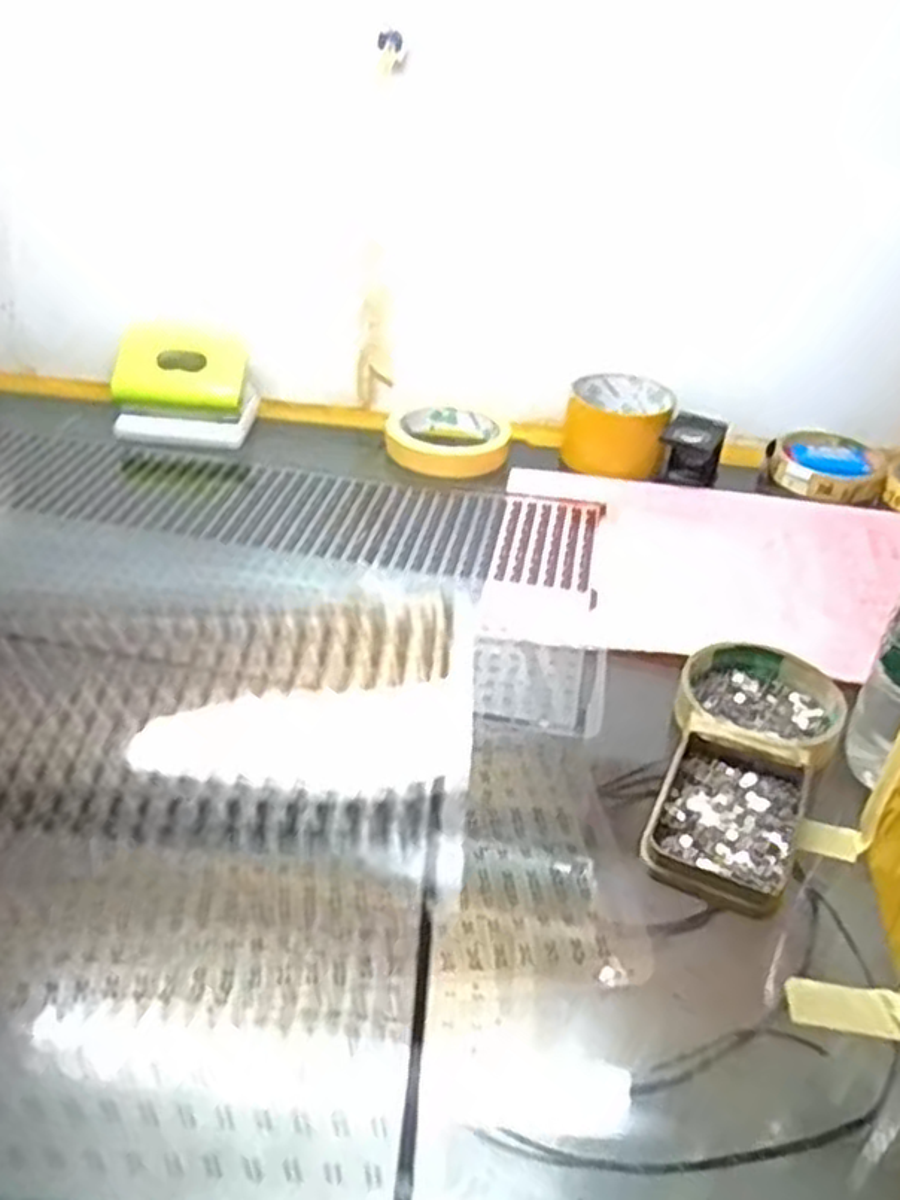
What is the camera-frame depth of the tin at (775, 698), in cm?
49.0
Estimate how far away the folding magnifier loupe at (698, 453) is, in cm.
70.5
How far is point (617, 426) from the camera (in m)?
0.71
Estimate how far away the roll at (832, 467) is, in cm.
73.3
